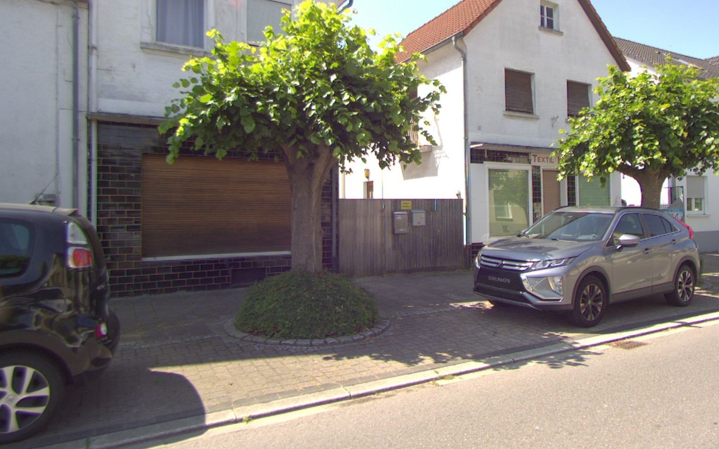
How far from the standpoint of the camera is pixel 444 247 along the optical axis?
40.0 ft

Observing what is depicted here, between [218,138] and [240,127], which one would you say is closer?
[240,127]

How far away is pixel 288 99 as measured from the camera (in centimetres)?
603

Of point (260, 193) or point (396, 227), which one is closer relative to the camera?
point (260, 193)

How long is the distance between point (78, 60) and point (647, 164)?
434 inches

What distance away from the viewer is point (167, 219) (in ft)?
30.2

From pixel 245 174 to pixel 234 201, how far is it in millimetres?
571

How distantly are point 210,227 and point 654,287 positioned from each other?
8.03 metres

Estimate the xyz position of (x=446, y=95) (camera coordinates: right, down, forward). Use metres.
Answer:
(2.38, -3.41, 12.96)

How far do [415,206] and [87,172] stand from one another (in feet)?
22.6

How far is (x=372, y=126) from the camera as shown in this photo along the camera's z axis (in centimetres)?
616

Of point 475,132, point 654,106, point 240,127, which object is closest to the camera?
point 240,127

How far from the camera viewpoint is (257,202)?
32.8ft

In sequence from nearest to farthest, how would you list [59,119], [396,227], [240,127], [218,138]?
[240,127] < [218,138] < [59,119] < [396,227]

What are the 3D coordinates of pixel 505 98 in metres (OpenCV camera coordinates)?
(4.15, -3.42, 13.27)

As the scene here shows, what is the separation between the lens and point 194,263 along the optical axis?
9307 millimetres

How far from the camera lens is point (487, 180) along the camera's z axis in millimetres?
12772

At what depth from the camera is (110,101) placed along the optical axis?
8577 millimetres

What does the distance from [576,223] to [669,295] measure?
72.7 inches

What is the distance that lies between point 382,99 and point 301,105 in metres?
1.07

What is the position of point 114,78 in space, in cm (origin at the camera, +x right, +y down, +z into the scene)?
(-436, -250, 862)

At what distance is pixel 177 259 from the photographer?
30.0 ft
